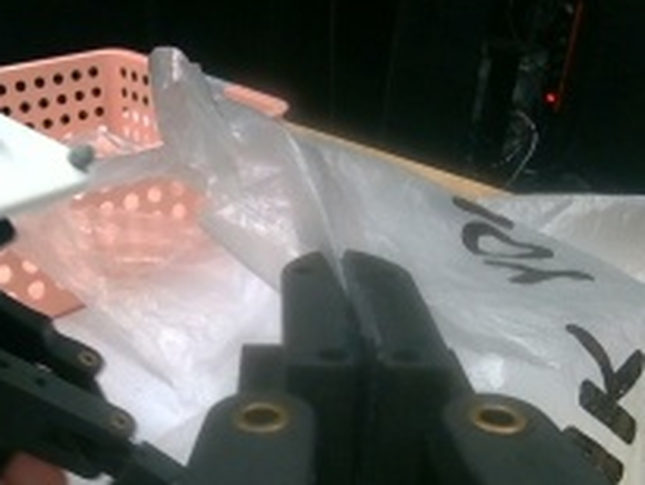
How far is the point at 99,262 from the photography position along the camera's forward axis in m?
0.35

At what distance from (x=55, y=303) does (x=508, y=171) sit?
177.8 centimetres

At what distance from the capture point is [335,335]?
0.09 metres

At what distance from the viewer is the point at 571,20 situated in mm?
1946

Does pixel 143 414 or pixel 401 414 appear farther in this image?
pixel 143 414

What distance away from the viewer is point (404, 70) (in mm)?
1706

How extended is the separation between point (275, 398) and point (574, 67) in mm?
2044

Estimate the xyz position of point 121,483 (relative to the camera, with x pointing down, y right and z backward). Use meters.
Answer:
(0.061, -0.051, -0.167)

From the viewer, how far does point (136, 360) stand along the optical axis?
12.70 inches

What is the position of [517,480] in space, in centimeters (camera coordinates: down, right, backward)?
(2.2, 1.8, -6.2)

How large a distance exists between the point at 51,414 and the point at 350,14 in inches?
58.31

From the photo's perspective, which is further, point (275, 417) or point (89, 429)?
point (89, 429)

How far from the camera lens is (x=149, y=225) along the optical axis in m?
0.37

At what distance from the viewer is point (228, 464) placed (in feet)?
0.21

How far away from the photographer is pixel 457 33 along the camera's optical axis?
171.1 cm

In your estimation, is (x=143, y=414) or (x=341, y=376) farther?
(x=143, y=414)

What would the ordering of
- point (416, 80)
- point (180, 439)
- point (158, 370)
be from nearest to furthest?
1. point (180, 439)
2. point (158, 370)
3. point (416, 80)

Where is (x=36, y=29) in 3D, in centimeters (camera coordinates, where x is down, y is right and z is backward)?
(-31.6, -42.8, -101.8)

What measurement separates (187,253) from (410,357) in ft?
1.03

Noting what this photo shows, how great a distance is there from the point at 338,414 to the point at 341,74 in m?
1.56

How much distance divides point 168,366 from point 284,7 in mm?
1206

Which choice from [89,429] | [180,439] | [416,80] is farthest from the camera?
[416,80]

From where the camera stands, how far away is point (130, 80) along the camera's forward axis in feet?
1.77
